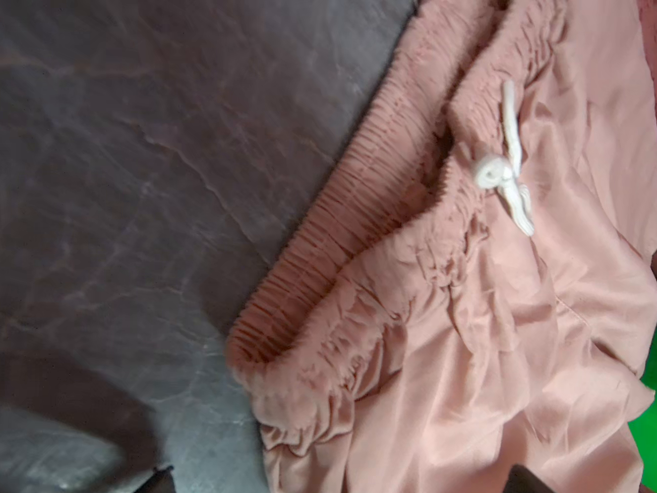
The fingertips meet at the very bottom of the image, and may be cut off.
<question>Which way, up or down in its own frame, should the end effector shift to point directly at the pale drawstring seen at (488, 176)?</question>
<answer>up</answer>
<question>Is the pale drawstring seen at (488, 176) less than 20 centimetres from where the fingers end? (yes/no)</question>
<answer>yes</answer>
